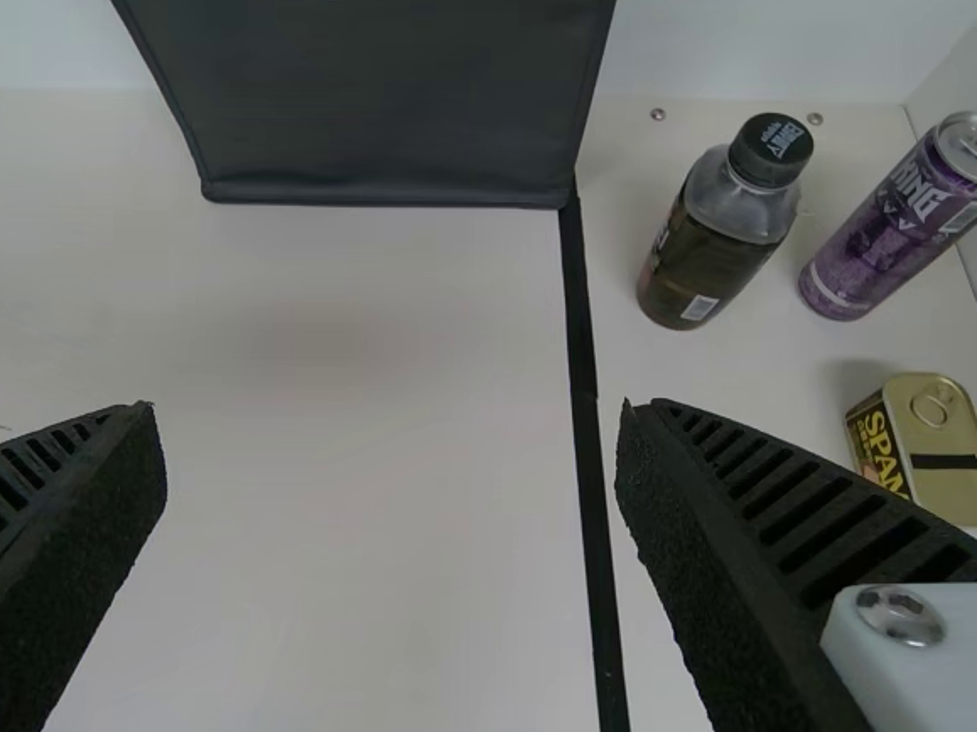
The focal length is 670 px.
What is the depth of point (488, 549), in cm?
42.7
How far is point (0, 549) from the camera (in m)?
0.07
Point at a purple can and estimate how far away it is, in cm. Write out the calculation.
Location: (922, 208)
Endpoints: (874, 191), (939, 255)
Size in pixels = sqrt((939 - 874)^2 + (255 - 191)^2) = 91 px
Actual size: about 5.7 cm
Distance = focal length * actual size / size in pixels = 670 * 5.7 / 91 = 42.0 cm
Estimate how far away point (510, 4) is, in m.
0.39
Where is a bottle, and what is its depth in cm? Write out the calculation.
Location: (734, 208)
Endpoints: (677, 197), (776, 246)
Size in pixels = sqrt((776 - 677)^2 + (246 - 197)^2) = 110 px
Actual size: about 6.5 cm
Distance = focal length * actual size / size in pixels = 670 * 6.5 / 110 = 39.6 cm
